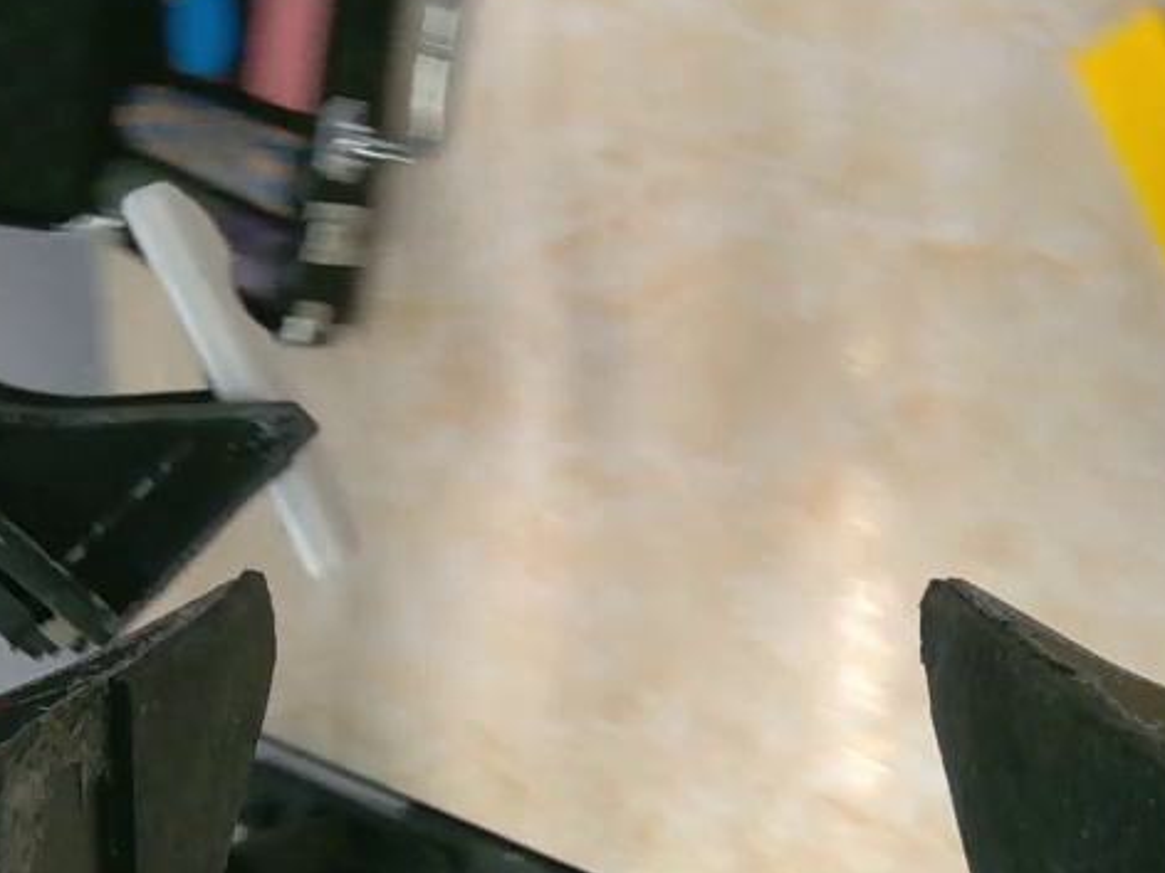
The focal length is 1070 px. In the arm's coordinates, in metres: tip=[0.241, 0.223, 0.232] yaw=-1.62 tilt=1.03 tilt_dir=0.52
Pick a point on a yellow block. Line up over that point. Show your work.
Yellow block: at (1136, 72)
Spot straight below the gripper: (1106, 489)
Offset right in the picture ≈ 0.009 m
Offset up in the picture ≈ 0.114 m
Picture right, in the arm's axes = (cos(yaw), sin(yaw)) = (cos(-1.62), sin(-1.62)) = (-0.049, -0.999)
Picture up, in the arm's axes = (-sin(yaw), cos(yaw)) = (0.999, -0.049)
Move = offset right * picture right + offset up * picture up = 0.009 * (-0.049, -0.999) + 0.114 * (0.999, -0.049) = (0.113, -0.015) m
New position = tip + move = (0.241, 0.223) + (0.113, -0.015) = (0.354, 0.208) m
Distance to move = sqrt(0.113^2 + (-0.015)^2) = 0.114 m
Lined up to begin with (within 0.02 m)? 0.114 >= 0.02, so no
